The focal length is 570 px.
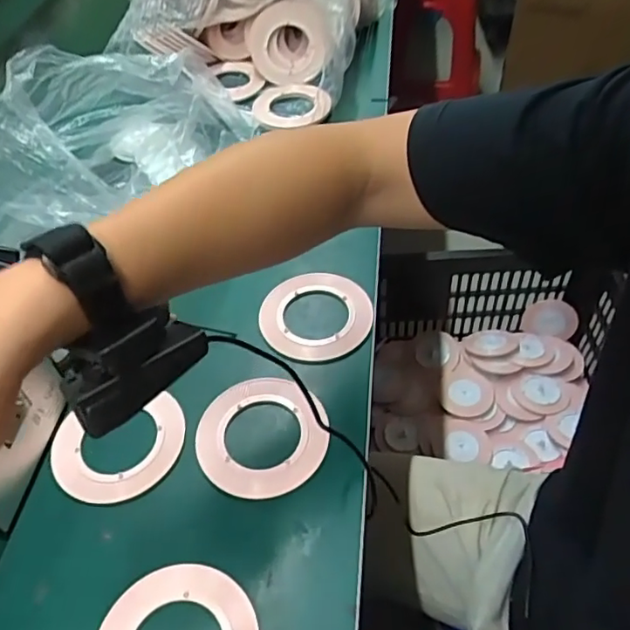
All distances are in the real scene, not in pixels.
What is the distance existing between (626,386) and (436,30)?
187.1 cm

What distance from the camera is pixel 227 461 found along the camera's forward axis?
434 millimetres

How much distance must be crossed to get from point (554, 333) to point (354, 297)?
2.416 feet

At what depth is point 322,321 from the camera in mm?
520

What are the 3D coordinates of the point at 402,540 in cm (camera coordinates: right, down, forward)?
(9.3, 23.9, 60.8)

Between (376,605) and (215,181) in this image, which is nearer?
(215,181)

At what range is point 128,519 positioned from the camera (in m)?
0.410

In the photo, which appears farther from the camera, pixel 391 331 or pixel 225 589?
pixel 391 331

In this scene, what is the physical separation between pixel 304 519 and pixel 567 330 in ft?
2.860

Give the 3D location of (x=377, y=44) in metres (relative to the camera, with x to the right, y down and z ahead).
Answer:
(0.099, -0.429, 0.912)

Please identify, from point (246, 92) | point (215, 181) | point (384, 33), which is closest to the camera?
point (215, 181)

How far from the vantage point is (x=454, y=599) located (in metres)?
0.553

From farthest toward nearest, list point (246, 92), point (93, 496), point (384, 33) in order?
point (384, 33)
point (246, 92)
point (93, 496)

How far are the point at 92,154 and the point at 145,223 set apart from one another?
1.453 ft

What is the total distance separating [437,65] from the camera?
6.475ft

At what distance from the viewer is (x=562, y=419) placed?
1013mm

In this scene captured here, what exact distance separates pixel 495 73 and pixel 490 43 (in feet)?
0.437

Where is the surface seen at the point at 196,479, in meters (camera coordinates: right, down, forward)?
(-0.088, 0.122, 0.426)

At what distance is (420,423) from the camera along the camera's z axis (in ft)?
3.344

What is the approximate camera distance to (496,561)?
0.538 metres

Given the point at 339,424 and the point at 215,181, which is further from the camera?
the point at 339,424

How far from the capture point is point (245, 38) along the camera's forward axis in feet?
2.665

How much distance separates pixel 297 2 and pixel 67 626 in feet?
2.351
